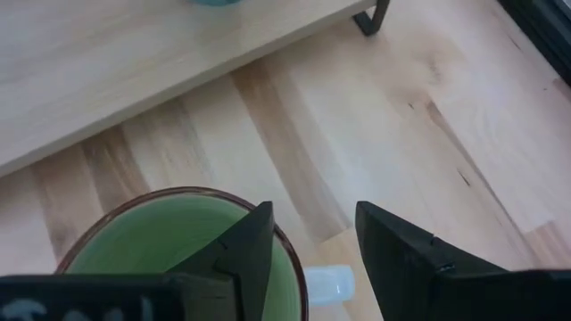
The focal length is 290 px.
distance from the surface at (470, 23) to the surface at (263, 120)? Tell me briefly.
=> That's roughly 7.4in.
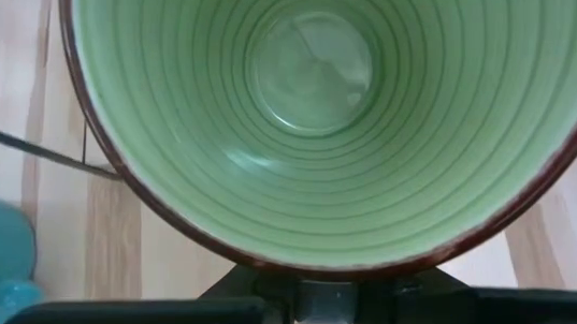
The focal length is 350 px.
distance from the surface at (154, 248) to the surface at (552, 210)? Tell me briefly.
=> That's roughly 11.3in.
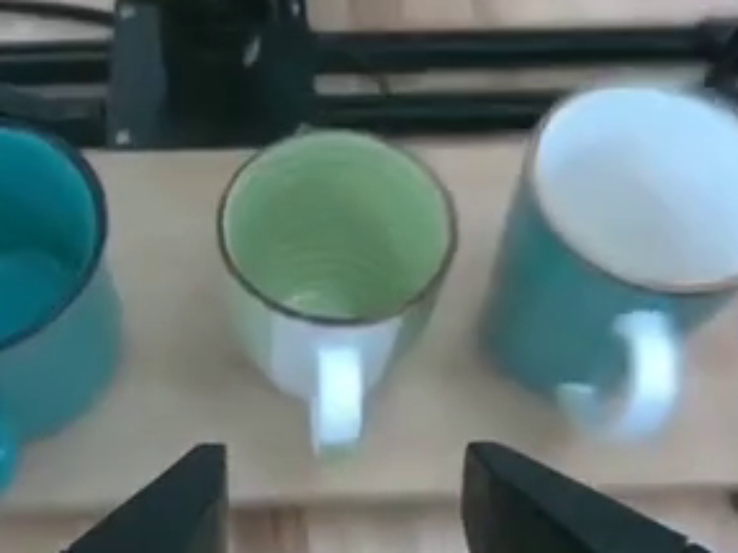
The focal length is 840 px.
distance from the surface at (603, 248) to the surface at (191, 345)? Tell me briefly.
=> That's roughly 7.5in.
